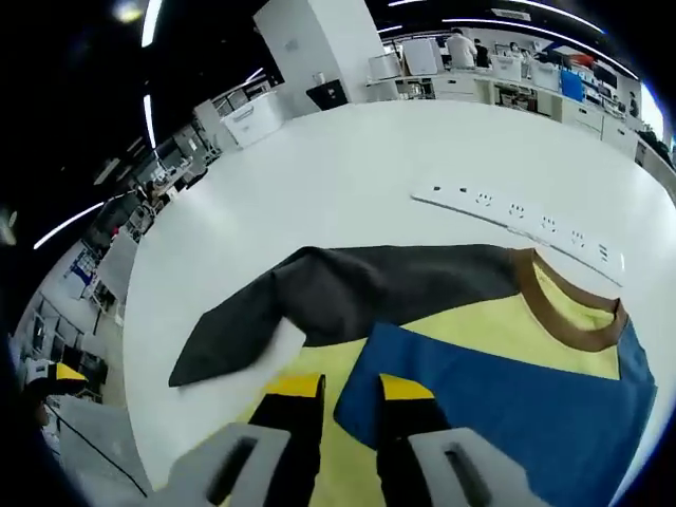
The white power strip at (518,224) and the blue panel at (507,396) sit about 17.3 cm from each other.
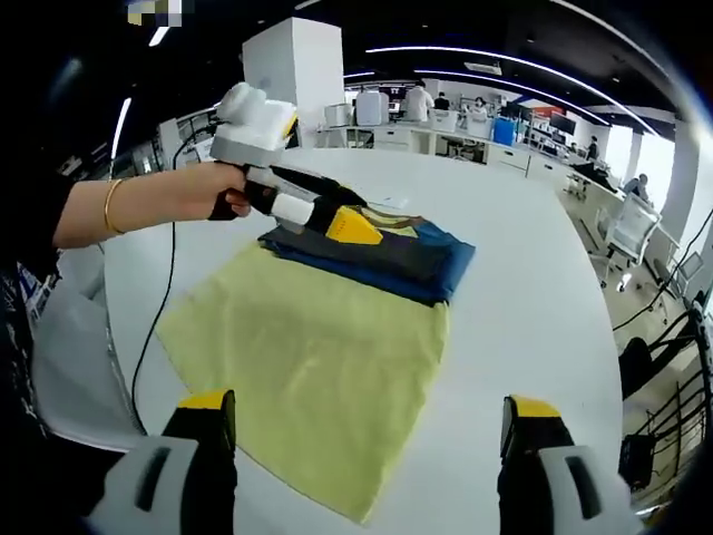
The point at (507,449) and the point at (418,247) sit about 30.8 cm from each other.
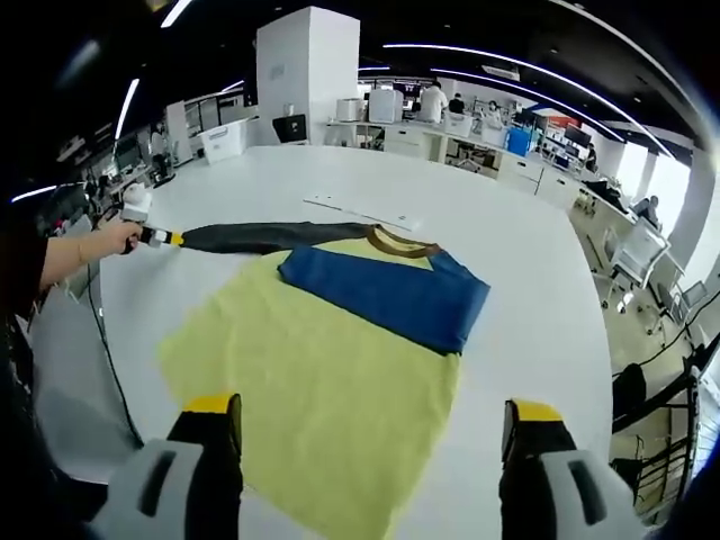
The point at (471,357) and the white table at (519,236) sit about 37.5 cm from each other.
